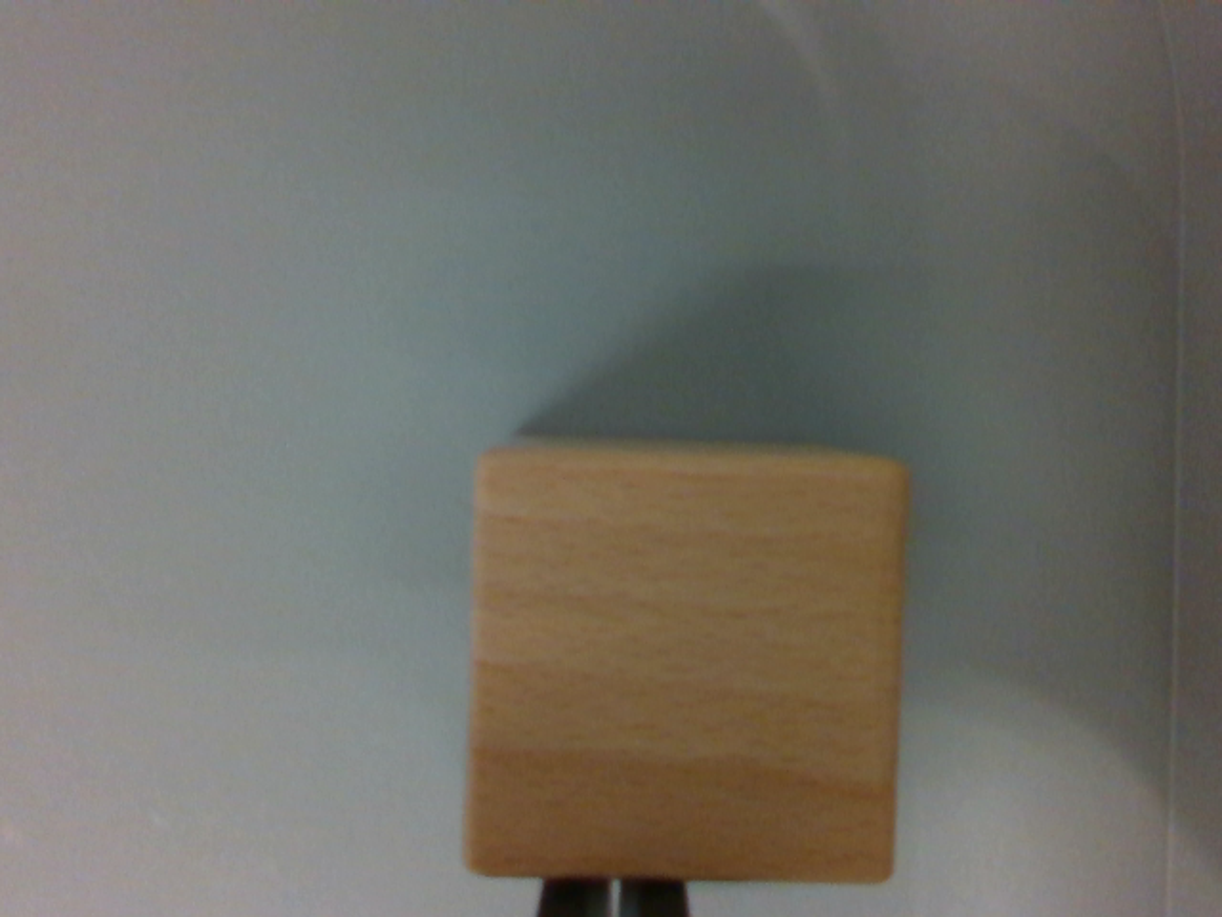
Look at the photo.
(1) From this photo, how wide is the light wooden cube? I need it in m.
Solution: 0.043 meters.
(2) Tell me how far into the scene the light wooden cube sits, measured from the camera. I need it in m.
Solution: 0.116 meters.
